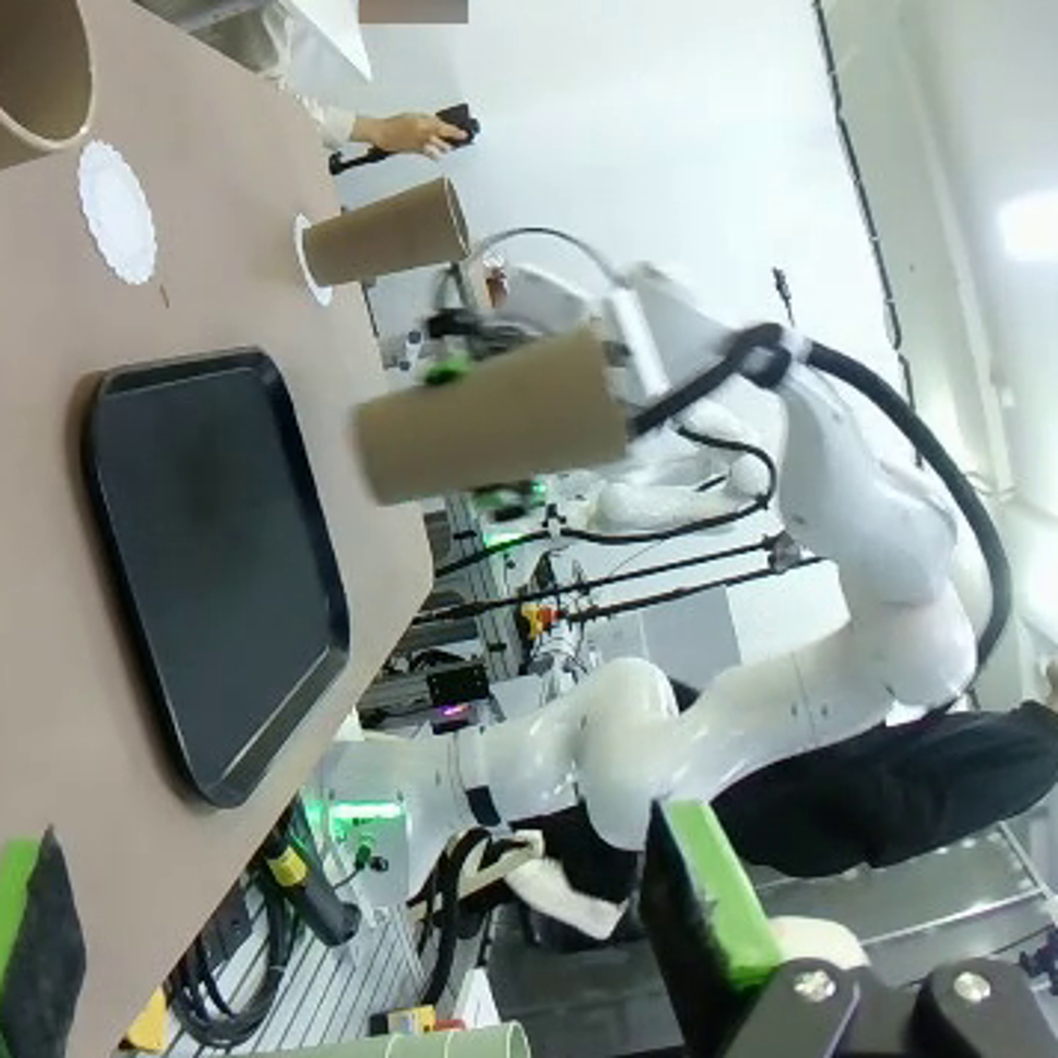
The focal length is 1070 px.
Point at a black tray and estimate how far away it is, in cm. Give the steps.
Position in the image: (217, 573)
Endpoints: (165, 362), (274, 756)
Size in the image = √((274 − 165)² + (756 − 362)²) = 409 px
Actual size ≈ 26.3 cm
Distance = focal length × actual size / size in the image = 1070 × 26.3 / 409 = 68.8 cm
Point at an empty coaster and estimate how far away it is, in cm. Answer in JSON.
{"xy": [117, 211], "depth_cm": 66.4}
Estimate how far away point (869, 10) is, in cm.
373.9
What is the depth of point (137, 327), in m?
0.665
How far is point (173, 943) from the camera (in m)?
0.516
